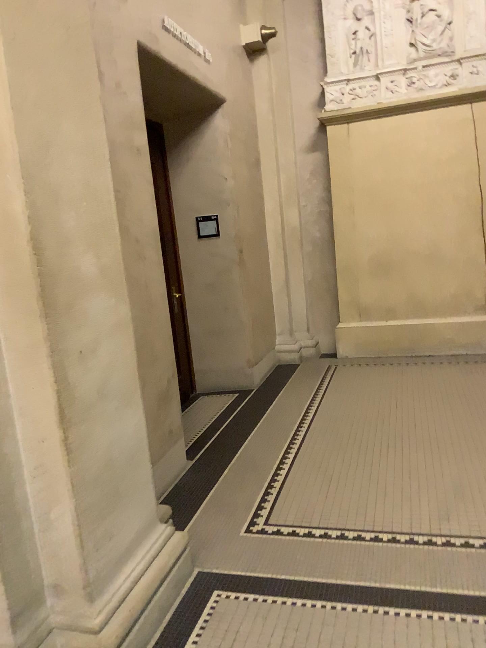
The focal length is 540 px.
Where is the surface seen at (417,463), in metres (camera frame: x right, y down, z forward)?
(1.06, 0.86, 3.28)

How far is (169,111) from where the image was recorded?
4.59m

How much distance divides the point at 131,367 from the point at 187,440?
1.83m

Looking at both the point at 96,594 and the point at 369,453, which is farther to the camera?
the point at 369,453

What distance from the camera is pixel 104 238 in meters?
2.06

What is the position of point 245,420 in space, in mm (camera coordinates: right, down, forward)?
(13, 791, 4344)

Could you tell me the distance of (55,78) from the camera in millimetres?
1813

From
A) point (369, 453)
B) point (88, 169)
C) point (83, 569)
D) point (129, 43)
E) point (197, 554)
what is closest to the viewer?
point (83, 569)

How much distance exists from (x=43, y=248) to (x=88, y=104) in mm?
655

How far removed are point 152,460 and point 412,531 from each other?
4.71 feet

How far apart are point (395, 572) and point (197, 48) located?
388cm

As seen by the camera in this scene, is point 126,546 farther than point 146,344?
No

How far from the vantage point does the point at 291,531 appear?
106 inches

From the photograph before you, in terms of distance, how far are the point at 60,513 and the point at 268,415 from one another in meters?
2.73

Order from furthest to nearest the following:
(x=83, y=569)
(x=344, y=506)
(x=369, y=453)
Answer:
(x=369, y=453) > (x=344, y=506) > (x=83, y=569)

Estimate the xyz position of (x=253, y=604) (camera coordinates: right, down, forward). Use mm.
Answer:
(37, 1146, 2182)

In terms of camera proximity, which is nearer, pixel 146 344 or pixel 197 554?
pixel 197 554

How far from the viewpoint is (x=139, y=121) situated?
322 centimetres

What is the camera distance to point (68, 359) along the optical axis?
181cm

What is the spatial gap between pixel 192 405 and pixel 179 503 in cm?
179

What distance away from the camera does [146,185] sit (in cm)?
332

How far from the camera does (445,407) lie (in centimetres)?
416

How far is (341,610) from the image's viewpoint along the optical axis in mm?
2115
